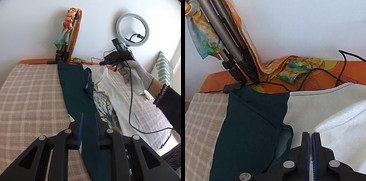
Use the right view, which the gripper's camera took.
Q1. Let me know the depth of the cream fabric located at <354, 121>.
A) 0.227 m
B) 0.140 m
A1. B)

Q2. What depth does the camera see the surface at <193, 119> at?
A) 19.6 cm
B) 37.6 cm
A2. B)

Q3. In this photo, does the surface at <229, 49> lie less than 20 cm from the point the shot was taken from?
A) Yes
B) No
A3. B)

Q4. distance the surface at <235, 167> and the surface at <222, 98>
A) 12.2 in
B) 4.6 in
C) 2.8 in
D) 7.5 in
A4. D)

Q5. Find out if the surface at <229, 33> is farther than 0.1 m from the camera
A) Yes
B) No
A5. A)

